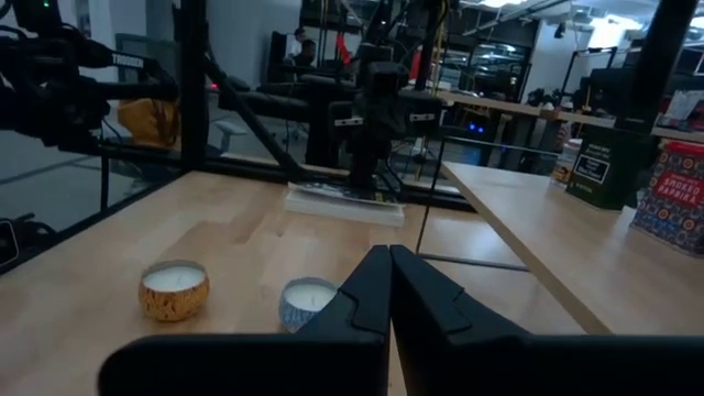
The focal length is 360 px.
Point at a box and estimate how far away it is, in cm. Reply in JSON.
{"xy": [668, 218], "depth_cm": 30.0}
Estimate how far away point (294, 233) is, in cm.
55.4
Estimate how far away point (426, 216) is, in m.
0.681
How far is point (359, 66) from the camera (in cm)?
63.8
